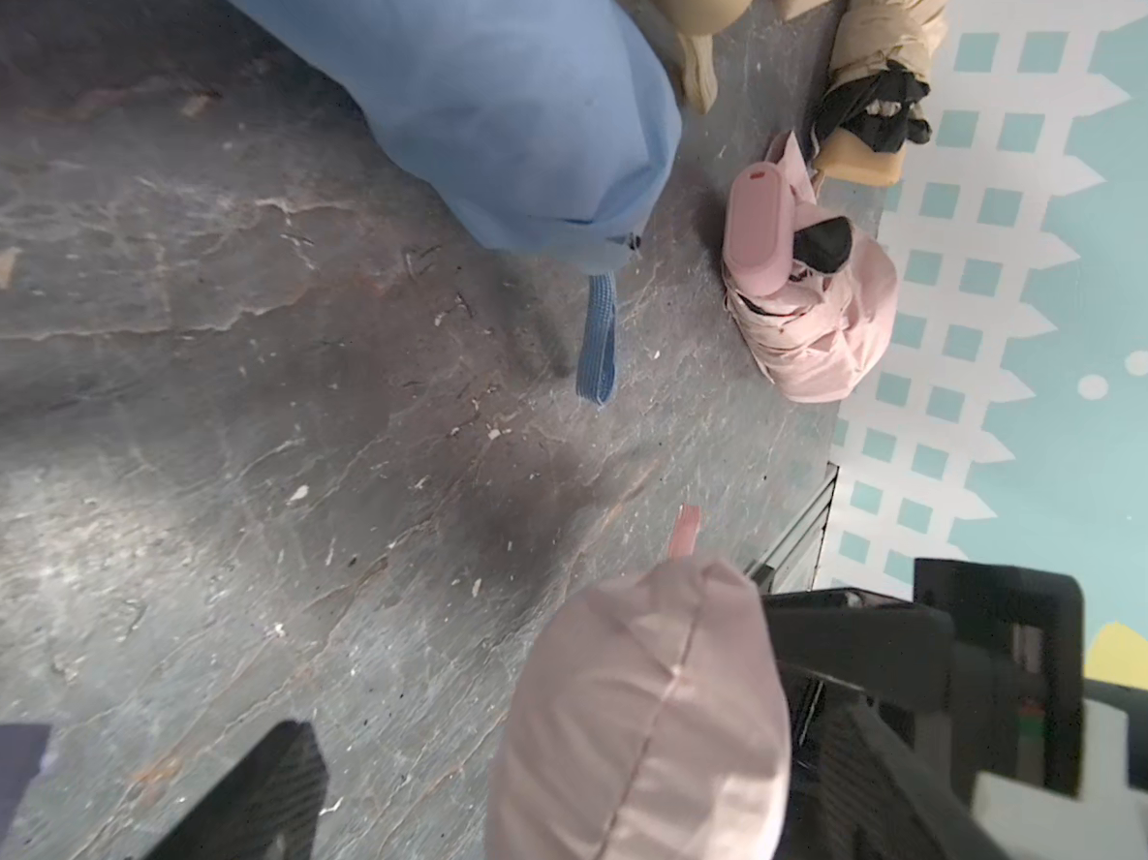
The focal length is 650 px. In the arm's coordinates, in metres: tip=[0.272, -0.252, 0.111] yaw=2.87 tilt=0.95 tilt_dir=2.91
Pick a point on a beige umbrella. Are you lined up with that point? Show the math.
Beige umbrella: pixel (889, 35)
Spot straight below the gripper: (219, 523)
Gap right in the image: about 0.386 m
Gap up in the image: about 0.102 m
Image right, in the arm's axes = (cos(yaw), sin(yaw)) = (cos(2.87), sin(2.87)) = (-0.963, 0.268)
Image up, in the arm's axes = (-sin(yaw), cos(yaw)) = (-0.268, -0.963)
Move = gap right * image right + gap up * image up = 0.386 * (-0.963, 0.268) + 0.102 * (-0.268, -0.963) = (-0.399, 0.005) m
New position = tip + move = (0.272, -0.252) + (-0.399, 0.005) = (-0.127, -0.247) m
Length of the move = sqrt((-0.399)^2 + 0.005^2) = 0.399 m
Lined up (within 0.02 m)? 0.399 >= 0.02, so no
